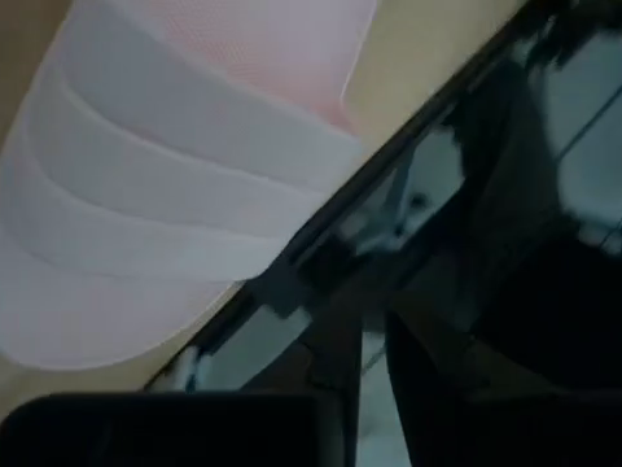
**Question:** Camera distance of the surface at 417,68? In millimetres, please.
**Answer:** about 253 millimetres

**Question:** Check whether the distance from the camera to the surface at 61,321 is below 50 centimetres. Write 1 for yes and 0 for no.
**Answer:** 1

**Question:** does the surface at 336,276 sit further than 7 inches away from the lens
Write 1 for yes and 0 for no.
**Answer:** 1

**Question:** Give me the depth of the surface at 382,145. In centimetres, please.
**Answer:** about 26.7 centimetres

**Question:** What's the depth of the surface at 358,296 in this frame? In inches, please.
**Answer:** about 12.8 inches

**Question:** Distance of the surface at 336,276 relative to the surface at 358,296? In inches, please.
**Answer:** about 1.4 inches

